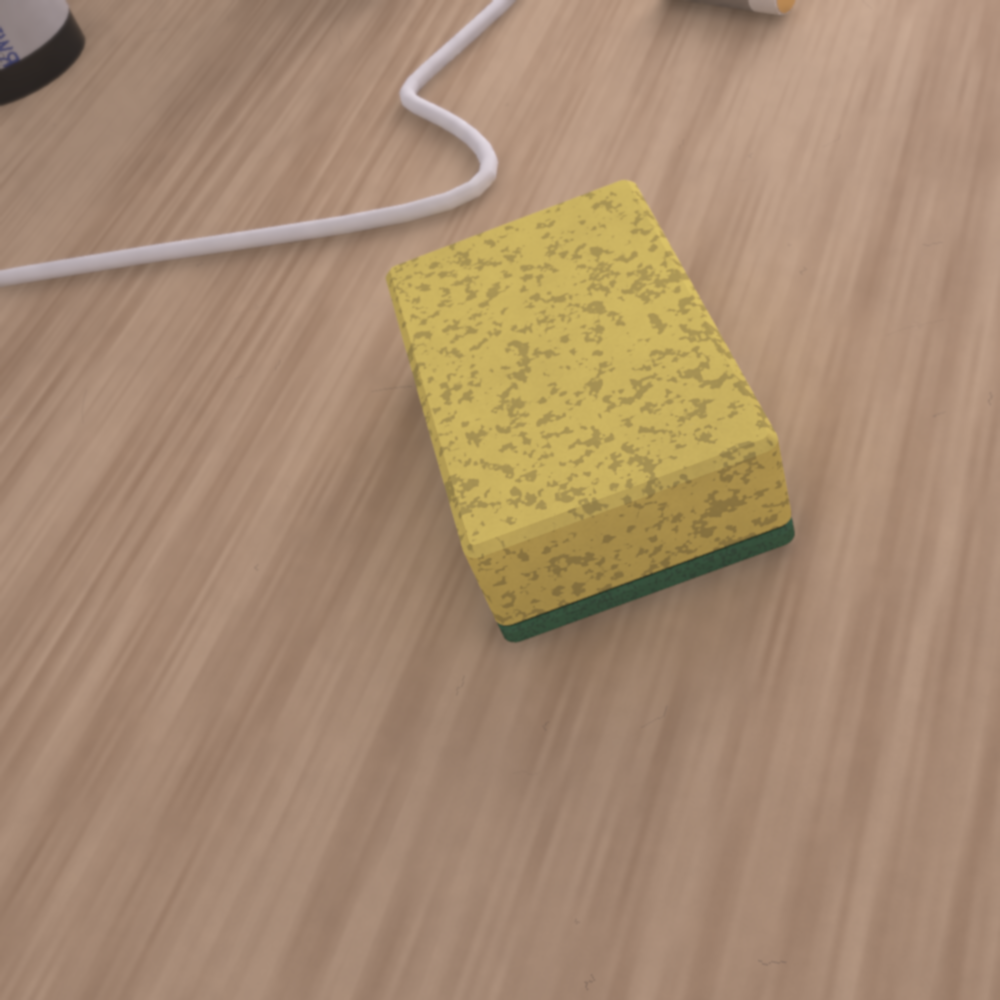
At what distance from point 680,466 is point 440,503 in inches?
3.20

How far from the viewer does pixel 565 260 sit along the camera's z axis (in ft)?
1.12

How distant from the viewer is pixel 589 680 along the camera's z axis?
29.7 cm

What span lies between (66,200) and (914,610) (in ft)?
1.16

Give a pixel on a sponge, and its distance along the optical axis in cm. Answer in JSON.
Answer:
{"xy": [585, 413], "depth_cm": 30.2}

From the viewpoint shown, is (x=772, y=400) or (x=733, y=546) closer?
(x=733, y=546)

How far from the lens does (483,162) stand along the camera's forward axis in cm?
43.2

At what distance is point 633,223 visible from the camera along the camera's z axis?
0.34 metres

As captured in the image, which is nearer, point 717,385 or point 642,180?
point 717,385

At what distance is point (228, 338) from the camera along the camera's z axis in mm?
417

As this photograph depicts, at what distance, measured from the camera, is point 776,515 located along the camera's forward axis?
0.977 feet

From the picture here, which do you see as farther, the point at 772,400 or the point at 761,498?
the point at 772,400

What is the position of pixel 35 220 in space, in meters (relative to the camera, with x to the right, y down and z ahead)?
(-0.170, -0.103, 0.497)

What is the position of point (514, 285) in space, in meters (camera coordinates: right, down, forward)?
(0.004, -0.054, 0.339)

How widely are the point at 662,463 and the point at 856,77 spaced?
0.635ft

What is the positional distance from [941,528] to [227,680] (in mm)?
169

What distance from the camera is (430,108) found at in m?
0.46

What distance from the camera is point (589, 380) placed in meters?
0.31
